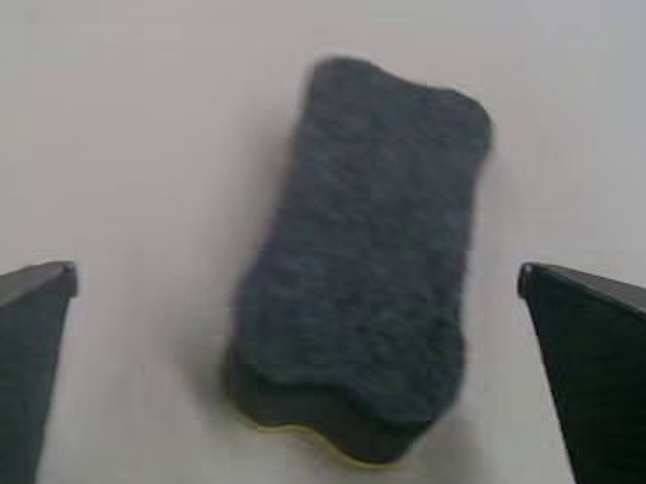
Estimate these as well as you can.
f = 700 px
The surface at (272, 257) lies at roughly 107 millimeters from the camera.
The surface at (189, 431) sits 108 millimeters from the camera.
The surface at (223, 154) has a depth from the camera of 140 millimeters.
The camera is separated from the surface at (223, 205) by 132 millimeters.
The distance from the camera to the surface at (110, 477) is 100 millimeters.
